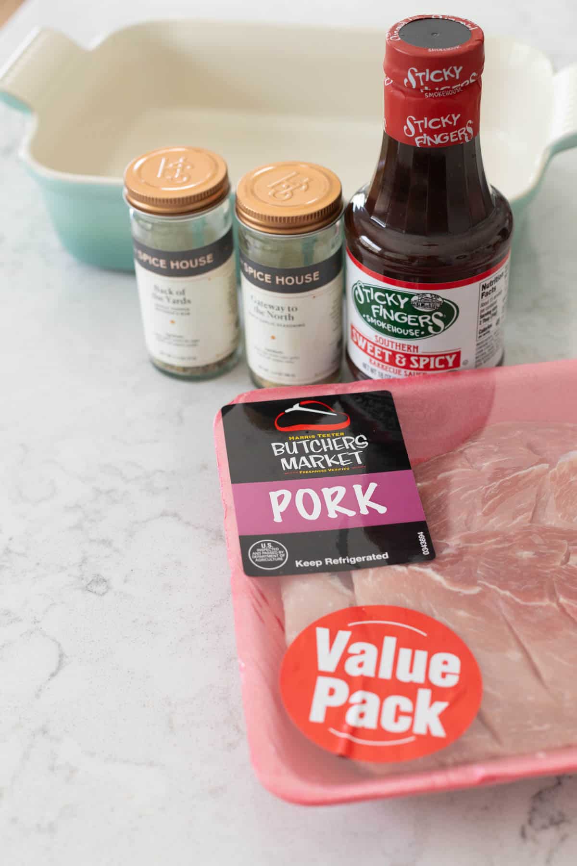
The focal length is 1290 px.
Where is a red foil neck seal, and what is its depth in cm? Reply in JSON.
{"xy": [433, 87], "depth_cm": 53.8}
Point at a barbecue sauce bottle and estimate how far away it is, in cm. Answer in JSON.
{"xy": [427, 216], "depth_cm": 57.9}
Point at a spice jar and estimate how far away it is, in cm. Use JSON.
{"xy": [185, 260], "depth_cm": 62.1}
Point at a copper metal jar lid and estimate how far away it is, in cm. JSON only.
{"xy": [289, 197], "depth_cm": 60.0}
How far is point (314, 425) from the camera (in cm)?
60.9
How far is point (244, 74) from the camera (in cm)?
83.7
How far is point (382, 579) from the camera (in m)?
0.549
